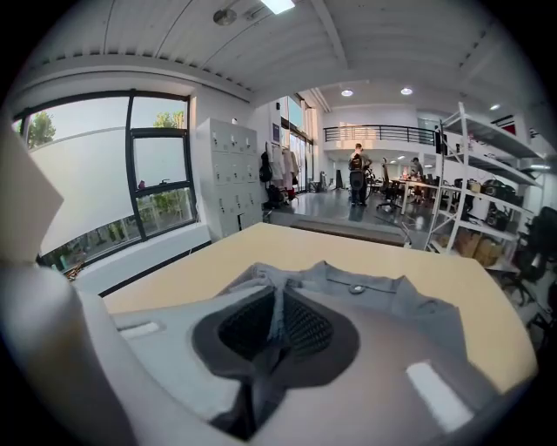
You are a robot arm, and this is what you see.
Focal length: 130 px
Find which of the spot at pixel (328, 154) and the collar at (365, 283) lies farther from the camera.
The spot at pixel (328, 154).

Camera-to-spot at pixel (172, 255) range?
5.0 ft.

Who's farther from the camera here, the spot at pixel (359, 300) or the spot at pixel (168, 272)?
The spot at pixel (168, 272).

